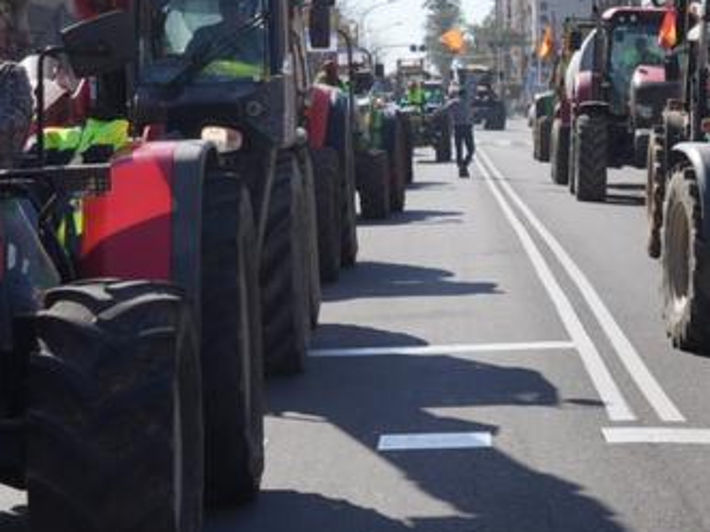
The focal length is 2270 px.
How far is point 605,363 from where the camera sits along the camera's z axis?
13.9 meters

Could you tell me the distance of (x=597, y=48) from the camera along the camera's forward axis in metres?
31.3

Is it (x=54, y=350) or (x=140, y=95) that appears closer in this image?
(x=54, y=350)

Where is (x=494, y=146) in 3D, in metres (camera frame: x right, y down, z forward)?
(4.01, -3.43, 65.36)

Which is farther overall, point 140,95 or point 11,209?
point 140,95

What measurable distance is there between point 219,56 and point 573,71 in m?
18.5

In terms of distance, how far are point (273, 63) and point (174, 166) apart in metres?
5.64

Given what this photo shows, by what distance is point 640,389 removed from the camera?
12.8 metres

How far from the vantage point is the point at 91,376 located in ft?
22.9

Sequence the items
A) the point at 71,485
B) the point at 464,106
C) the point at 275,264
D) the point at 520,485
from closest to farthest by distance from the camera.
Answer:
the point at 71,485 → the point at 520,485 → the point at 275,264 → the point at 464,106

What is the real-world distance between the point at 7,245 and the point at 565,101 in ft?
92.2

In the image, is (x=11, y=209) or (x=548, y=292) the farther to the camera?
(x=548, y=292)

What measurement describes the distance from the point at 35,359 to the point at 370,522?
2427 millimetres

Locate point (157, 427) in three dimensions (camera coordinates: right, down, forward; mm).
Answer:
(-601, 493, 7008)

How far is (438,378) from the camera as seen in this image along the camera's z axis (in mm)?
13479

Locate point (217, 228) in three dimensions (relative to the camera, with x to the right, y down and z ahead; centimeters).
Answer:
(-58, -16, 973)

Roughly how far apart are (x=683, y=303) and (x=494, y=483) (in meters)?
5.08

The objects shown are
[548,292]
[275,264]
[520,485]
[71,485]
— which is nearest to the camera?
[71,485]

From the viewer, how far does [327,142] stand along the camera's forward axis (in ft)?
64.9

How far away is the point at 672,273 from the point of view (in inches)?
597

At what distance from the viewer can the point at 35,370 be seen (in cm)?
703

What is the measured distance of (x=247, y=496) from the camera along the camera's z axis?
945 centimetres

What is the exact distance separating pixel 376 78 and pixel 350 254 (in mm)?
17954
